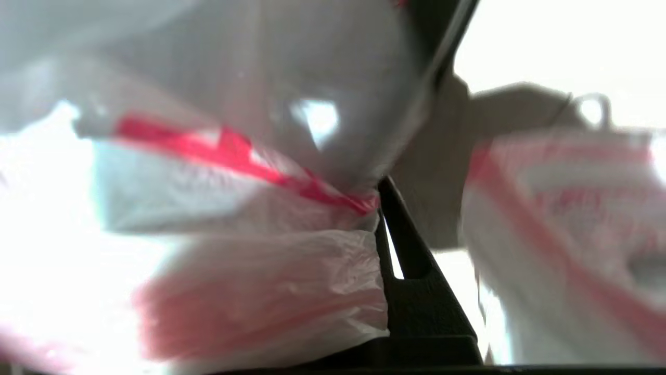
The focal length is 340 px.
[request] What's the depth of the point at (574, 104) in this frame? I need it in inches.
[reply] 11.5
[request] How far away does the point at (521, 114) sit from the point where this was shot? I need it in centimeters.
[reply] 30.9
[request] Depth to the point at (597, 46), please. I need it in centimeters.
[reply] 27.5
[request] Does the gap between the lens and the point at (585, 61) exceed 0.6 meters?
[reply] no
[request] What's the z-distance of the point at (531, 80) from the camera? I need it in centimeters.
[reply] 29.8
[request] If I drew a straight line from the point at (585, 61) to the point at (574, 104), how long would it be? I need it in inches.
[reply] 1.4
